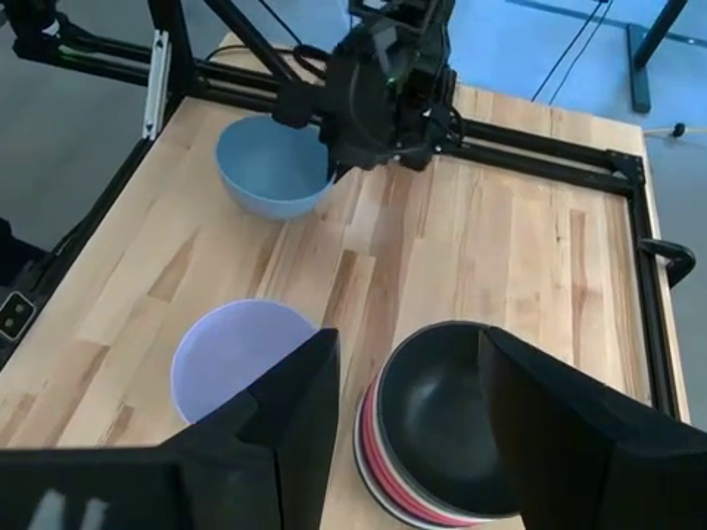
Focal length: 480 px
> Which has the larger depth value, the surface at 611,140 or the surface at 589,103?
the surface at 589,103
> How far does the camera sit from the surface at 230,384 (feet)?
approximately 1.6 feet
> Distance from the surface at 541,62 to the surface at 589,103 (feet)?
approximately 1.2 feet
> State how much farther from the camera the surface at 34,109 is than the surface at 226,396. In feet, please.
approximately 4.8 feet
> Is the surface at 541,62 less than 17 feet from the camera? (yes/no)
yes
> depth from camera for the surface at 567,25
In feet, please.
approximately 9.2 feet
